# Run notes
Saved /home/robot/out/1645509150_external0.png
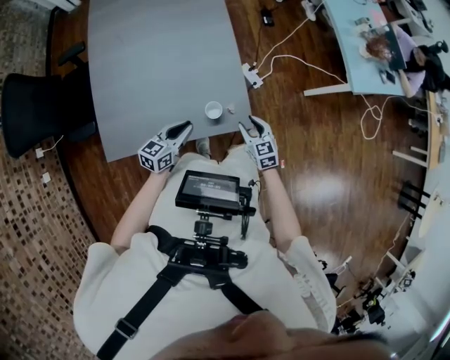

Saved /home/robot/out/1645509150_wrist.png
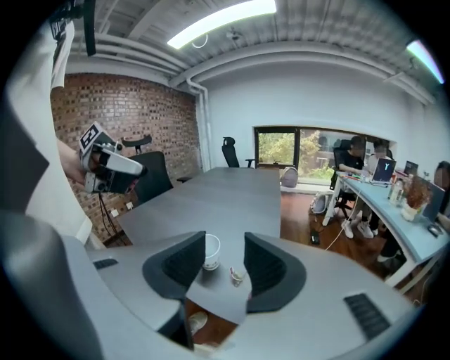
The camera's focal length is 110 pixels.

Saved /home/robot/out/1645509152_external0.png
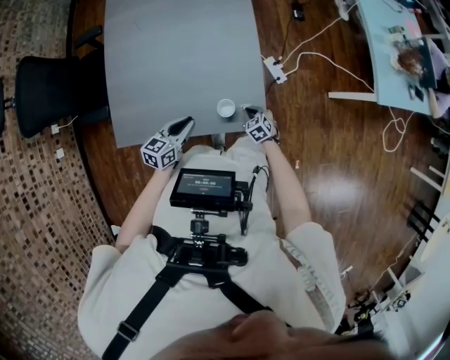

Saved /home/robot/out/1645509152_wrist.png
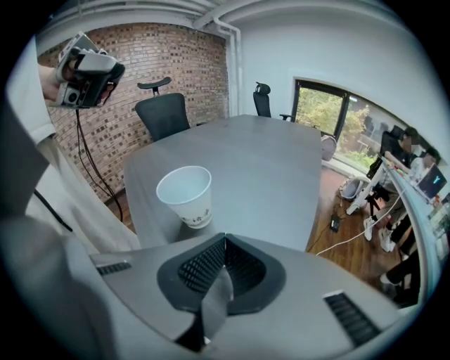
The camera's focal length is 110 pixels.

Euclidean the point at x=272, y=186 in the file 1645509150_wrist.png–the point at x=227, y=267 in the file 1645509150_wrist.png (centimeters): 60.3
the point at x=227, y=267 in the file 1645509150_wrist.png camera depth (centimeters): 24.9
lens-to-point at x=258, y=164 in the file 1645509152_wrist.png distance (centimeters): 30.2
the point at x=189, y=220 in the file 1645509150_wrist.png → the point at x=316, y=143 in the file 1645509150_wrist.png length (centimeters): 252.8
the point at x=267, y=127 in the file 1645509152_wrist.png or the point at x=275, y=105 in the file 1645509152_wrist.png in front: point at x=267, y=127 in the file 1645509152_wrist.png
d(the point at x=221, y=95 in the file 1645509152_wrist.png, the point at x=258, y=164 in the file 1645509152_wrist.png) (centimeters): 230.6
